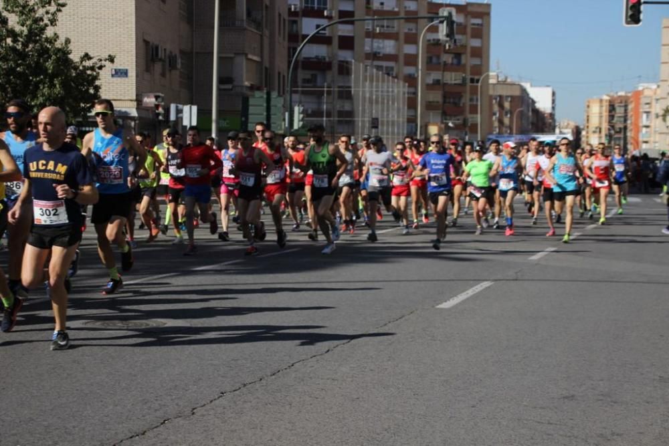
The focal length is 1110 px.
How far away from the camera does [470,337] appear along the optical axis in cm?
873

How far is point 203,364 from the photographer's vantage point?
734 centimetres

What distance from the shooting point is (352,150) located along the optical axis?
23.1m

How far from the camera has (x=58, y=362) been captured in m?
7.28

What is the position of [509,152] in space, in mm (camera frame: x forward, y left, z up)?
(23562, -3723, 1495)

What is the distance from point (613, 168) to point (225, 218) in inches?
544

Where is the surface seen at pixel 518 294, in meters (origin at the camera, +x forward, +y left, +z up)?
(11.77, -1.95, -0.76)

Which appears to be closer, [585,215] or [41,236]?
[41,236]

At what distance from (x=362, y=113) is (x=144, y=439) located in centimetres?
5157

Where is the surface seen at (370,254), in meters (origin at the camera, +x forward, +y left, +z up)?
(16.58, -0.54, -0.47)

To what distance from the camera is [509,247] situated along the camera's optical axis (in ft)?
60.8

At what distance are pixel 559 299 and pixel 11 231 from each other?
545 cm

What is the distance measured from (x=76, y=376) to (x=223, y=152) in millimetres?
17182

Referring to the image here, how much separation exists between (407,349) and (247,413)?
2.37 m

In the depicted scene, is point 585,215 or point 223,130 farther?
point 223,130

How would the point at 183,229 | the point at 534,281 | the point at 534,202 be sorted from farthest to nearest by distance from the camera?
the point at 534,202
the point at 183,229
the point at 534,281

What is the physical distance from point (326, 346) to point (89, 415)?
2681 millimetres

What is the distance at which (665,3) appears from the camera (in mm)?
26641

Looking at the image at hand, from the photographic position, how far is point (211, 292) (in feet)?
37.3

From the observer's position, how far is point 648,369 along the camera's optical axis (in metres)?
7.52

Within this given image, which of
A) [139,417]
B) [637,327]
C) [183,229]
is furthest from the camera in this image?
[183,229]

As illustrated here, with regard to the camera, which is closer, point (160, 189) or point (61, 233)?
point (61, 233)

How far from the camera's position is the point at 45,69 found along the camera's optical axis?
99.4 feet
